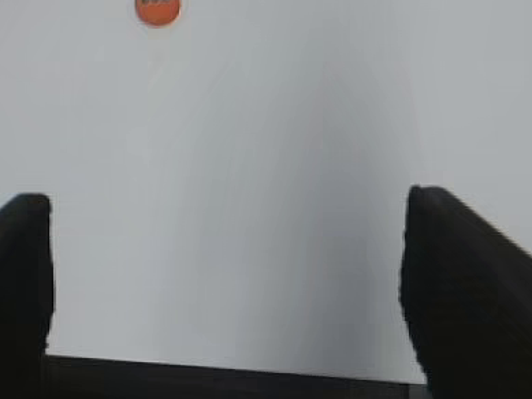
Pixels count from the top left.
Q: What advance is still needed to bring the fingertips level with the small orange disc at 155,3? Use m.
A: Around 0.334 metres.
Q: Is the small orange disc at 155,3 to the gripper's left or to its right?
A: Left.
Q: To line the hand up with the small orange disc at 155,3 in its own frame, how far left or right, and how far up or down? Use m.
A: Left 0.045 metres; down 0.051 metres.
